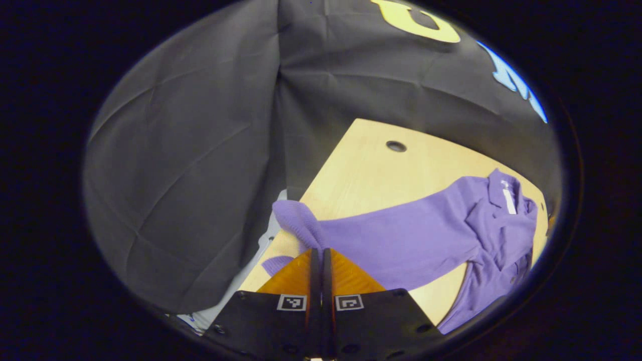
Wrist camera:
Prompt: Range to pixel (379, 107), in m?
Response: ~0.550 metres

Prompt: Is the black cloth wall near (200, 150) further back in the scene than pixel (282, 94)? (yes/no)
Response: No

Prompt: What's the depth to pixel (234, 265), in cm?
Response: ~64.9 centimetres

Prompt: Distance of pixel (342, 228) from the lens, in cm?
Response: ~21.9 centimetres

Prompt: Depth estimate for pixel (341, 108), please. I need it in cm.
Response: ~64.4 centimetres

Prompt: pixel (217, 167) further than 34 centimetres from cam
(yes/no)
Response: Yes

